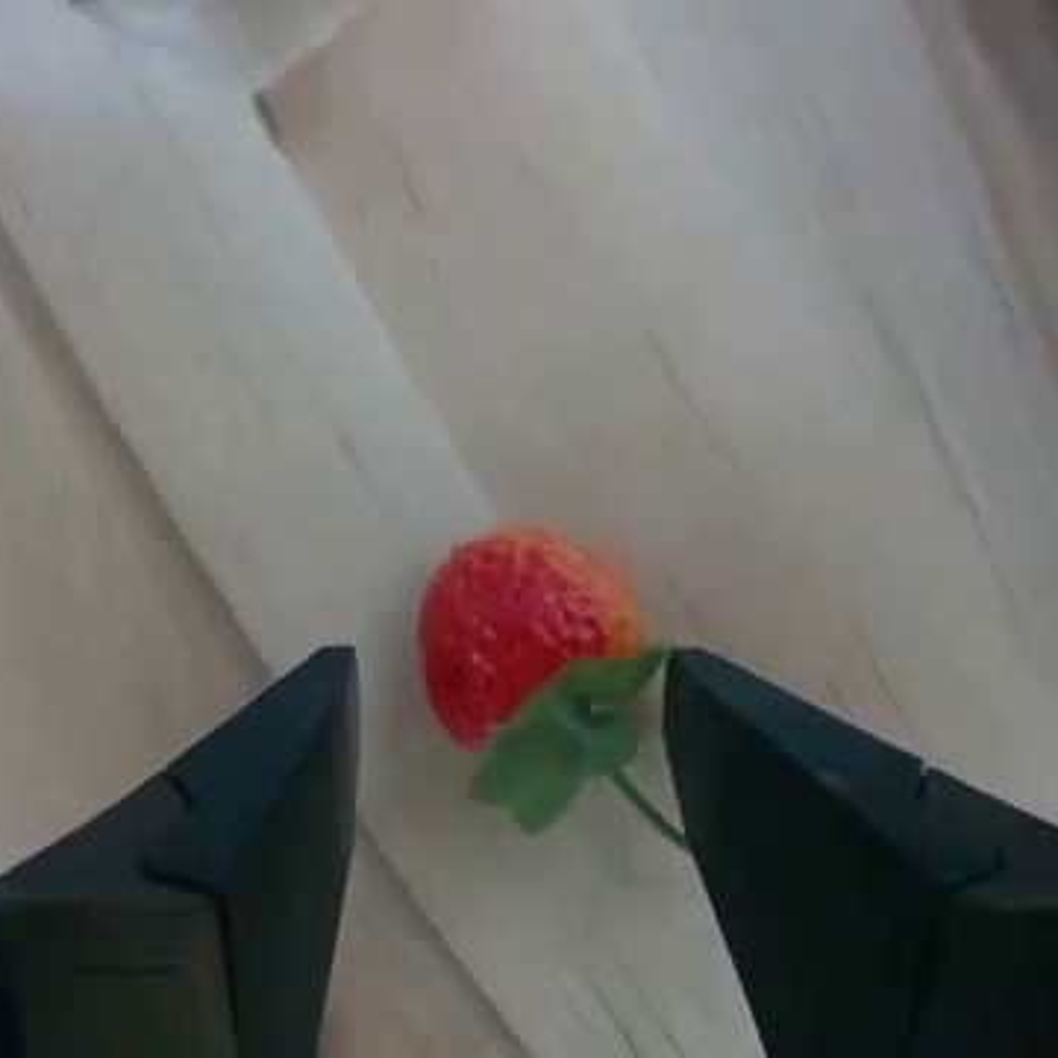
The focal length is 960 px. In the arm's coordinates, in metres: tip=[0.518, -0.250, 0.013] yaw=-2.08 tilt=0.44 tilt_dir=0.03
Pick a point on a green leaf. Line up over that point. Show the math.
Green leaf: pixel (539, 753)
Where the gripper would land: (541, 682)
Gap right in the picture ~ -0.001 m
Gap up in the picture ~ -0.009 m
Picture right, in the arm's axes = (cos(yaw), sin(yaw)) = (cos(-2.08), sin(-2.08)) = (-0.487, -0.873)
Picture up, in the arm's axes = (-sin(yaw), cos(yaw)) = (0.873, -0.487)
Move = gap right * picture right + gap up * picture up = -0.001 * (-0.487, -0.873) + (-0.009) * (0.873, -0.487) = (-0.007, 0.005) m
New position = tip + move = (0.518, -0.250) + (-0.007, 0.005) = (0.511, -0.245) m
Distance to move = sqrt((-0.007)**2 + 0.005**2) = 0.009 m
Lined up before moving (within 0.02 m)? 0.009 < 0.02, so yes
